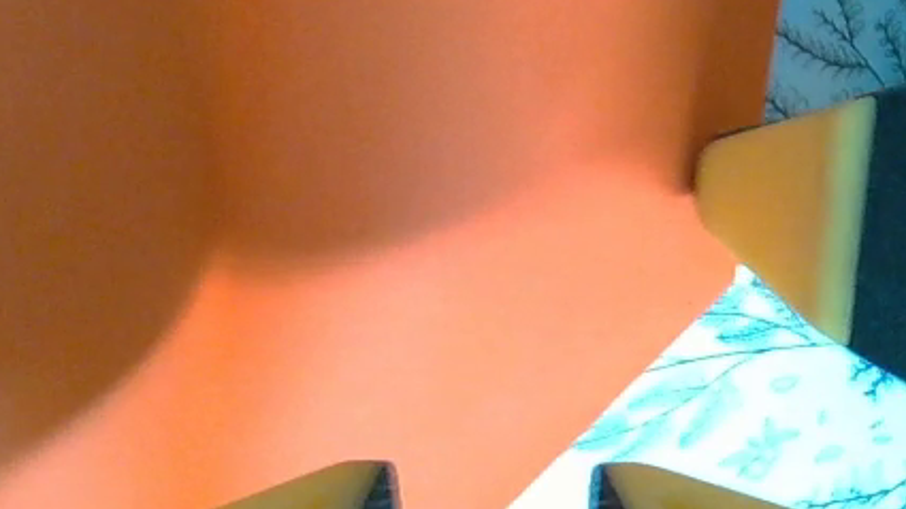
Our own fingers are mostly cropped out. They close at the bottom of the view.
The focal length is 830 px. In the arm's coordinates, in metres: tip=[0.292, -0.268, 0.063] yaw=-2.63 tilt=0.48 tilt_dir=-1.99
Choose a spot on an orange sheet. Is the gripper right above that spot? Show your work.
Orange sheet: at (273, 56)
Going straight down, the gripper lands at: (389, 364)
Error right in the picture ≈ -0.016 m
Error up in the picture ≈ 0.050 m
Picture right, in the arm's axes = (cos(yaw), sin(yaw)) = (cos(-2.63), sin(-2.63)) = (-0.872, -0.490)
Picture up, in the arm's axes = (-sin(yaw), cos(yaw)) = (0.490, -0.872)
Move = error right * picture right + error up * picture up = -0.016 * (-0.872, -0.490) + 0.050 * (0.490, -0.872) = (0.038, -0.036) m
Goal = tip + move = (0.292, -0.268) + (0.038, -0.036) = (0.330, -0.304) m
Distance to move = sqrt(0.038^2 + (-0.036)^2) = 0.052 m
Lined up (within 0.02 m)? 0.052 >= 0.02, so no
